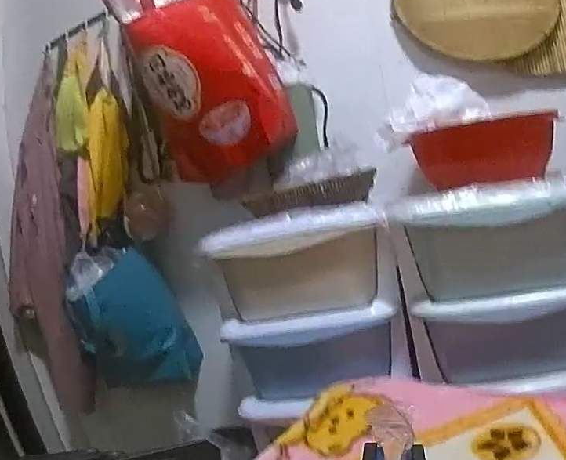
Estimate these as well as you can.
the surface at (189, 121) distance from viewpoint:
38.2 in
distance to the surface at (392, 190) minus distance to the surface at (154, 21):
7.6 in
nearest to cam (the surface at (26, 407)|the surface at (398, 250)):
The surface at (398, 250)
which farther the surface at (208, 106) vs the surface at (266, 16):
The surface at (266, 16)
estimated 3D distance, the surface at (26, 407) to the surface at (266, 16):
53.6 in
